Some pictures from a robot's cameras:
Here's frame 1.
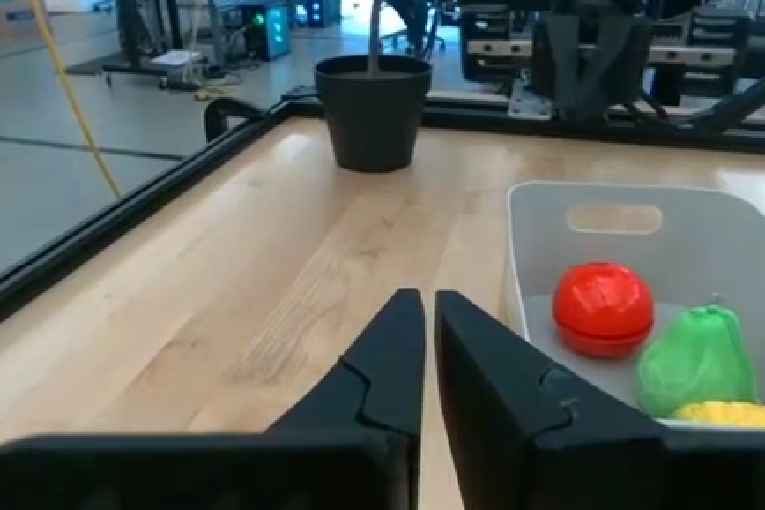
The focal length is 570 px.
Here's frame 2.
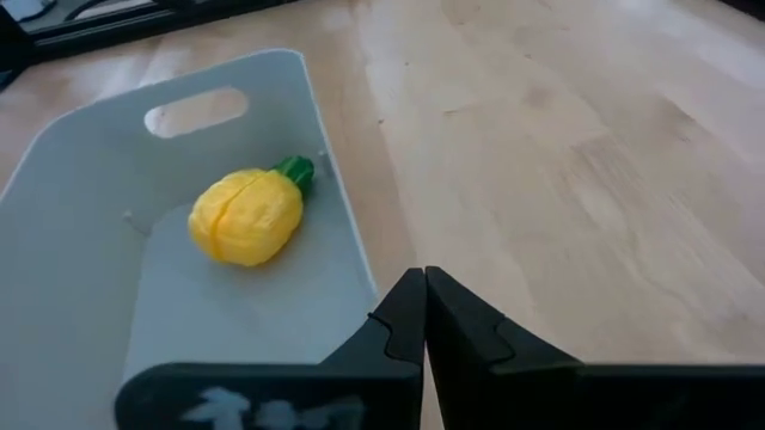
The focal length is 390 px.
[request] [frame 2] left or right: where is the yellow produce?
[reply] left
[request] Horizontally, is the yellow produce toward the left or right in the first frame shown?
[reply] right
